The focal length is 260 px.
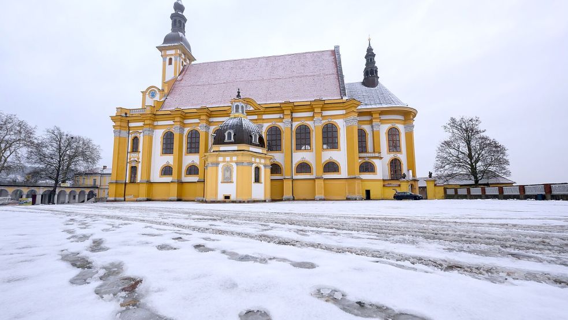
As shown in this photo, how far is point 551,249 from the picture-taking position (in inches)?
135

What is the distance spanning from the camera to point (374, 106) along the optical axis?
2692 centimetres

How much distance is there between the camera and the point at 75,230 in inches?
203

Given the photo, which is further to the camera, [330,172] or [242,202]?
[330,172]

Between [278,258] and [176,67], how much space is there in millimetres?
35921

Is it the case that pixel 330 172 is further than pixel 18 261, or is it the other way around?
pixel 330 172

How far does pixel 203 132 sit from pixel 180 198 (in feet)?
23.5

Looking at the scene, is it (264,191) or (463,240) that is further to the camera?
(264,191)

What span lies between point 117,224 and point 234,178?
14574 mm

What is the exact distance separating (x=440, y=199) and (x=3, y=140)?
148ft

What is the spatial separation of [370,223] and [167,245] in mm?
4474

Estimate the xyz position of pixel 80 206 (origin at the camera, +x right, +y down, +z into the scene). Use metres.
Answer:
(-13.04, 2.96, 16.52)

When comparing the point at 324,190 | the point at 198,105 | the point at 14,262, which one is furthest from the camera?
the point at 198,105

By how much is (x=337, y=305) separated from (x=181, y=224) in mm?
5098

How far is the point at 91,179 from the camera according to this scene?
59.0 metres

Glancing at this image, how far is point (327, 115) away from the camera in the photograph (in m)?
25.1

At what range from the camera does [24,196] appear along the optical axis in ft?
156

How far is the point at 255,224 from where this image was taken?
6.08 metres

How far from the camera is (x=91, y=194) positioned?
187ft

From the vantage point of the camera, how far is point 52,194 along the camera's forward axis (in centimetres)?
3356

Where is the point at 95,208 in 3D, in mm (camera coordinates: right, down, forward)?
(-9957, 2535, 13617)

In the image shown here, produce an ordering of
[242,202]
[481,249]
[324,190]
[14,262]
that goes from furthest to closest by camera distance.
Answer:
[324,190]
[242,202]
[481,249]
[14,262]

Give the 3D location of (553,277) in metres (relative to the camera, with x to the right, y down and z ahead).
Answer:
(2.38, 1.04, 2.28)
